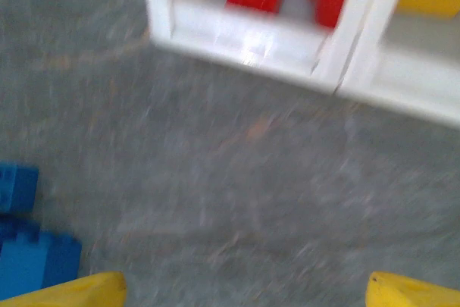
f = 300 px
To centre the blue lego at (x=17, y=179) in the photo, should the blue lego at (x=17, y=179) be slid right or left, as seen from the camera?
right

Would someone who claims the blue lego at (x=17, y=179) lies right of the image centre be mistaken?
yes

